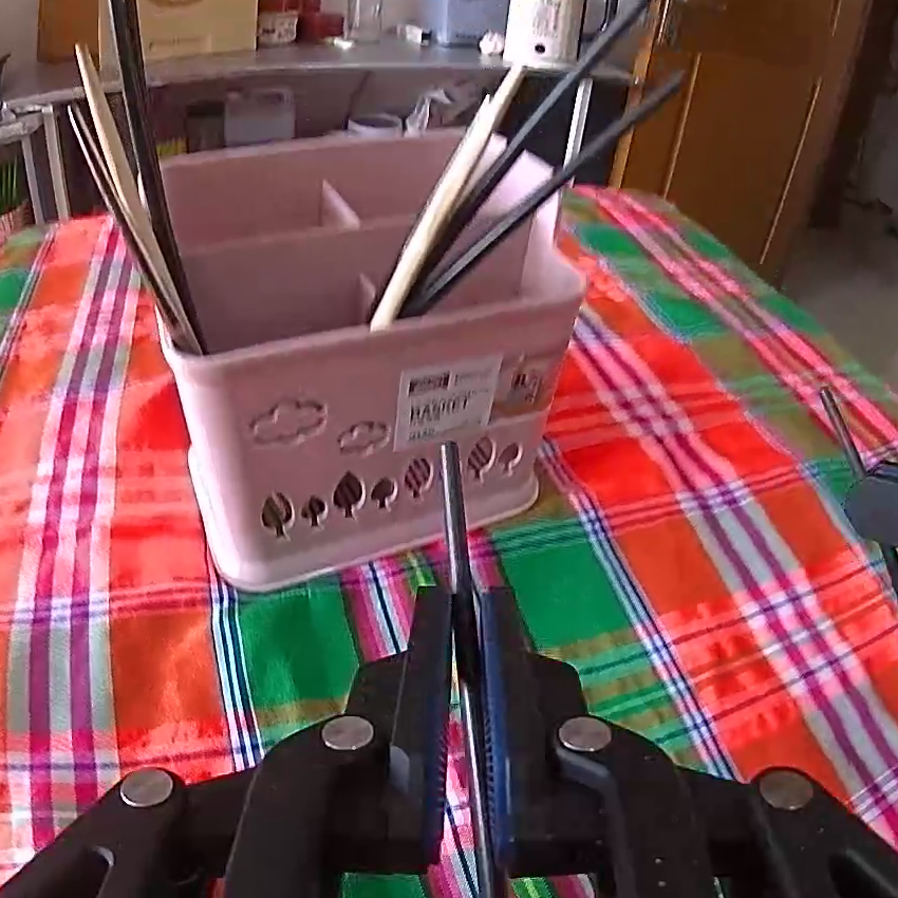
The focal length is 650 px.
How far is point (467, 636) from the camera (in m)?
0.112
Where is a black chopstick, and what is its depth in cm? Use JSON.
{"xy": [433, 296], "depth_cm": 19.3}
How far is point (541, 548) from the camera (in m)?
0.274
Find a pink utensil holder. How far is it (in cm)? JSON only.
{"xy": [321, 419], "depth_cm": 20.8}
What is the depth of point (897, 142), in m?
2.818
